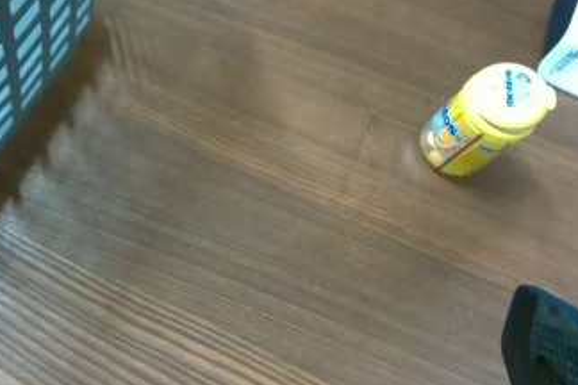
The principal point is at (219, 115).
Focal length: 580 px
Prompt: What are the coordinates, in centimetres, of the yellow-capped bottle in a camera-centered frame with axes x right, y down, z forward?
Response: [19.3, 0.0, 40.6]

